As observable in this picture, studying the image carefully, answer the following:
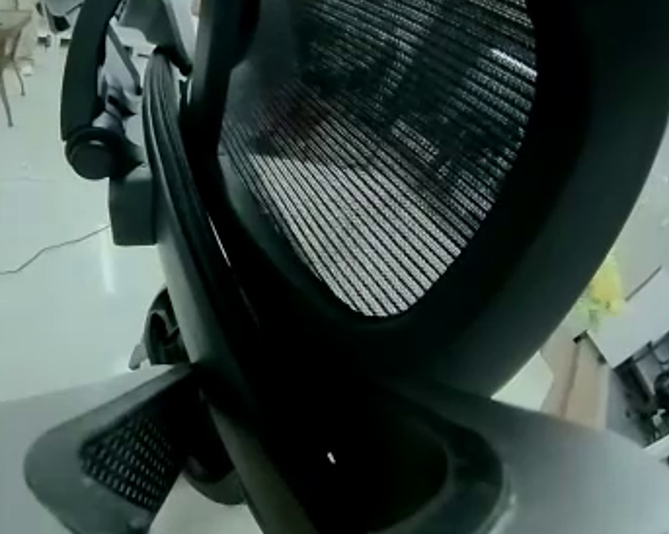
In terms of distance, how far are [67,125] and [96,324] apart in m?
1.090

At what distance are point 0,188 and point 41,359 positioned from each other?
97.0cm

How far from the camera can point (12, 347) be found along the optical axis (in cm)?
63.4

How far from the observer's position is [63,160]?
115.6 cm

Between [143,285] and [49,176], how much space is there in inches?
34.80

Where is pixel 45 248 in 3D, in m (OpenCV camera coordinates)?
(-1.207, -0.035, 0.881)

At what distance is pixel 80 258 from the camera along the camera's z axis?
96.6 cm

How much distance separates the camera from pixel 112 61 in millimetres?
160

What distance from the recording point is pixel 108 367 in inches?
32.58

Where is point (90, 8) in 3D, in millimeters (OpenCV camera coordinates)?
(-118, -132, 81)

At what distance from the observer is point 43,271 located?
2.735 ft

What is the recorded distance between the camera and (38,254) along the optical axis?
84.7 cm

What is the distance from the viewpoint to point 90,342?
0.832 meters

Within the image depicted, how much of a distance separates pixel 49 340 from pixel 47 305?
14.9 cm

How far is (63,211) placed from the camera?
3.336ft

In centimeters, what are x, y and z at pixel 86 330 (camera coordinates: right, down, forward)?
(-88.0, 27.0, 84.3)
